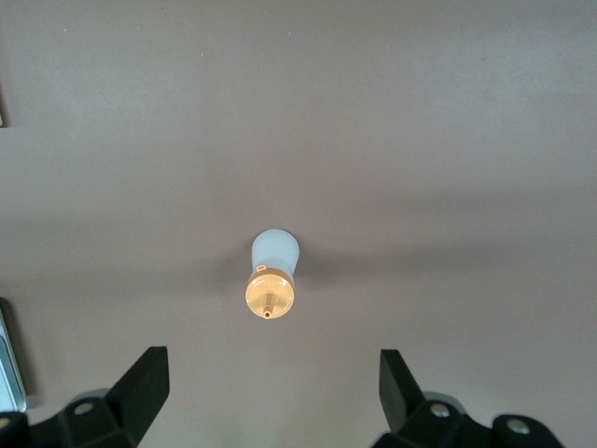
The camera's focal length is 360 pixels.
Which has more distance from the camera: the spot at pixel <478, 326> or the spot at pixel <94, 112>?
spot at pixel <478, 326>
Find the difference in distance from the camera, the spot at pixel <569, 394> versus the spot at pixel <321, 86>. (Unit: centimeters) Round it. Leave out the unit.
14
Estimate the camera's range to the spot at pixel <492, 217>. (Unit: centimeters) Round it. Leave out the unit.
54
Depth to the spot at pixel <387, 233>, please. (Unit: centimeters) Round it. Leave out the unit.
54
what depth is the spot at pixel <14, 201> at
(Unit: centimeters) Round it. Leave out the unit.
52
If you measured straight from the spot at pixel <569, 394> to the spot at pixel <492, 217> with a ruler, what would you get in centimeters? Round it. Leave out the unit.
36
